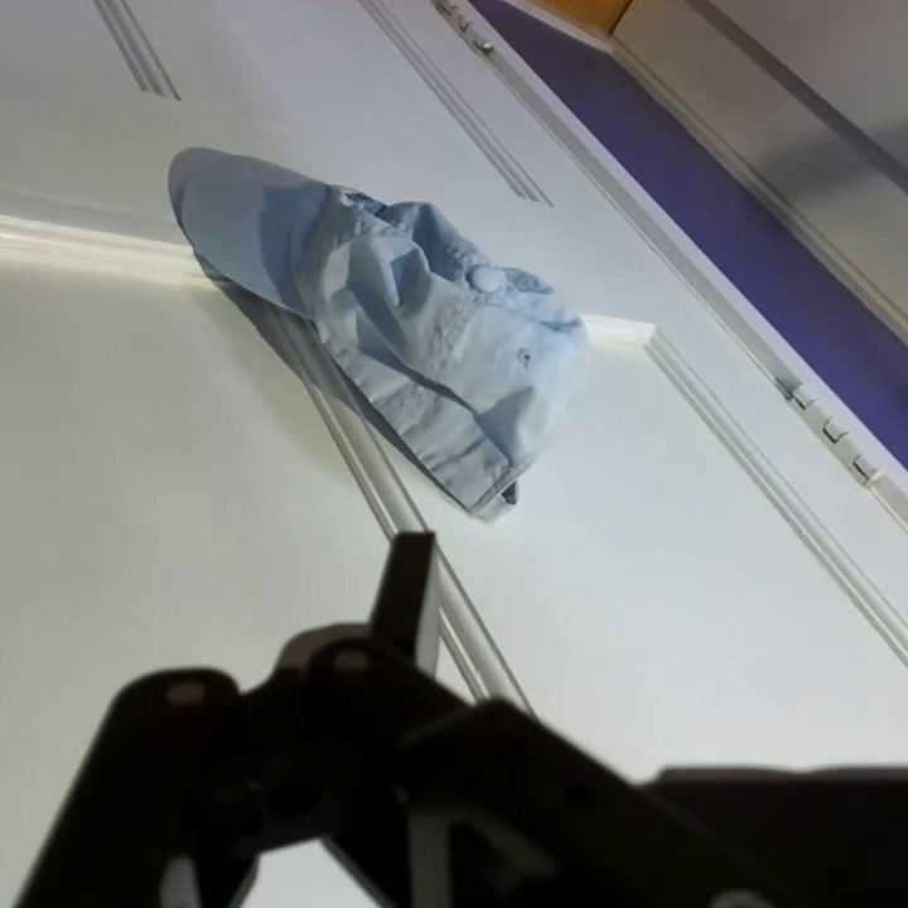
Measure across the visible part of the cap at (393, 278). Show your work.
Physical size: about 9.7 cm
Opposite edges: (326, 350), (447, 220)
Apparent size = sqrt((447 - 326)^2 + (350 - 220)^2) = 178 px
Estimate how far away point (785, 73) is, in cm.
142.5
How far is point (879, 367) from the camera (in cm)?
110.3
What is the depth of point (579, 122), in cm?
111.7
